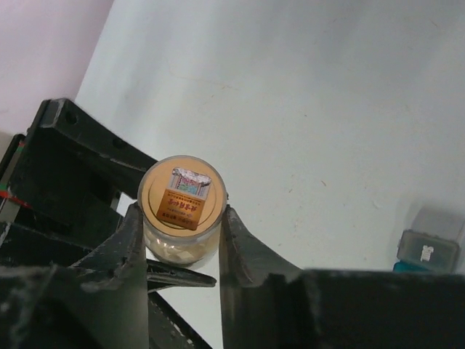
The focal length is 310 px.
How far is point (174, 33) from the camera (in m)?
0.52
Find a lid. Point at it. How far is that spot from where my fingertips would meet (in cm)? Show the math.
Where the fingertips would meet: at (188, 211), depth ≈ 14.9 cm
Lid: at (181, 194), depth ≈ 13.8 cm
Forward = object depth − fingertip depth = 13.8 − 14.9 = -1.1 cm
Right of the fingertips ≈ -0.3 cm
Down from the fingertips ≈ -0.9 cm
Total distance = √(forward² + right² + down²) = √((-1.1)² + (-0.3)² + (-0.9)²) = 1.5 cm
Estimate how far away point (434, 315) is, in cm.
3.1
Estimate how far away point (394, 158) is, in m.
0.30
